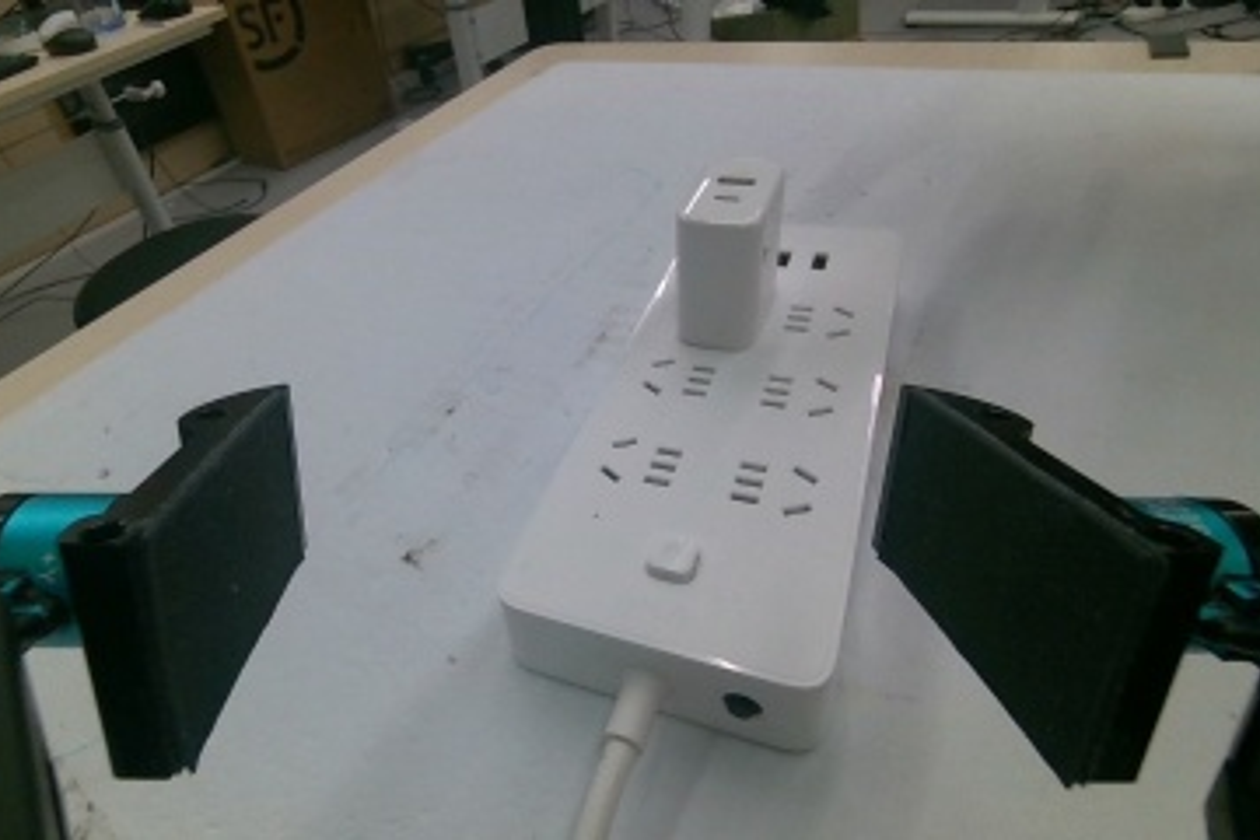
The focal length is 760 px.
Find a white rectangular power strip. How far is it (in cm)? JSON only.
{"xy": [677, 575], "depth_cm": 19.5}
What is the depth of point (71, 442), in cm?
34.1
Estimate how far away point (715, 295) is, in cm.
25.3
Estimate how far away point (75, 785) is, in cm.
21.1
